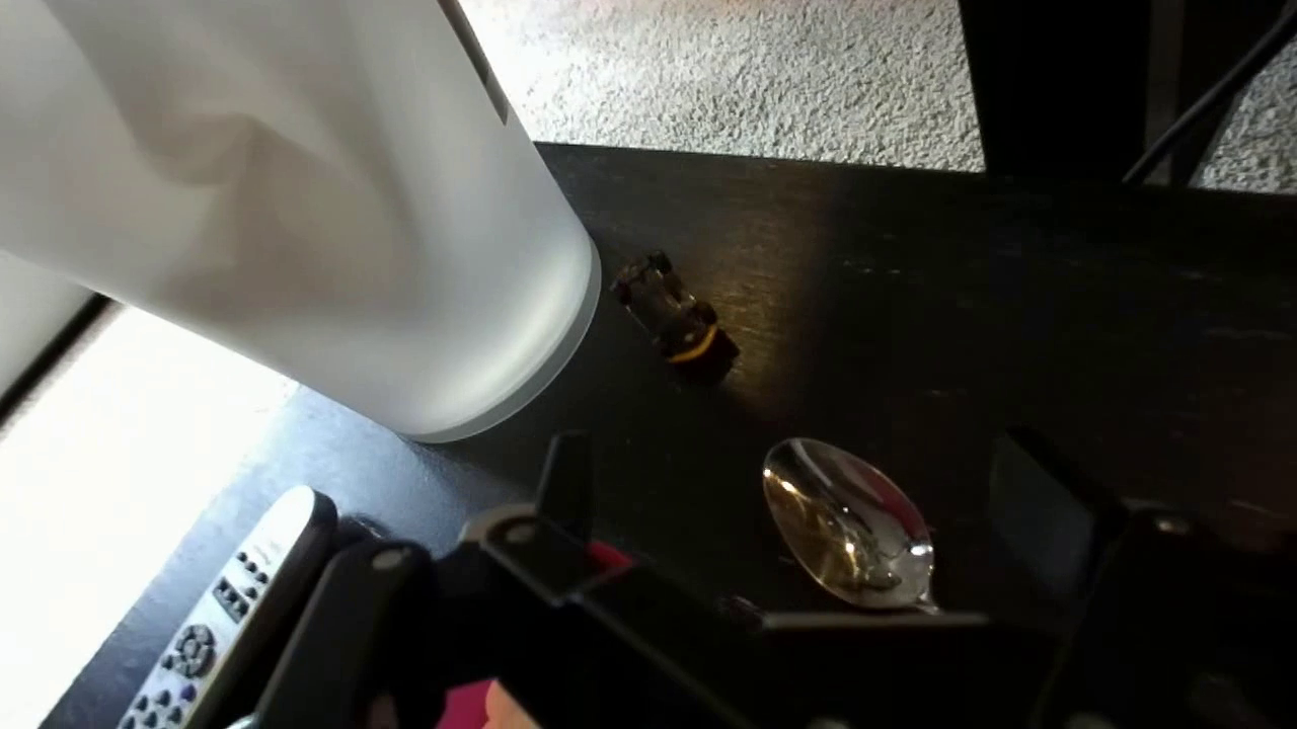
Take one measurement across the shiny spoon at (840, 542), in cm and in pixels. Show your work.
Real size ≈ 4.3 cm
Edge pixels: (809, 574), (898, 486)
Size in pixels = √((898 - 809)² + (574 - 486)²) = 125 px
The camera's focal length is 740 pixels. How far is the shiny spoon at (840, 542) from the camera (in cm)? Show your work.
Depth = focal length × real size / size in pixels = 740 × 4.3 / 125 = 25.5 cm
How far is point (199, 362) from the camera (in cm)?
185.9
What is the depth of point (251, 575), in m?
0.362
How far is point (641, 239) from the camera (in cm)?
41.1
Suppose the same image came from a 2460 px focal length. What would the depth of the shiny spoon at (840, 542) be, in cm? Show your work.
Depth = focal length × real size / size in pixels = 2460 × 4.3 / 125 = 84.6 cm
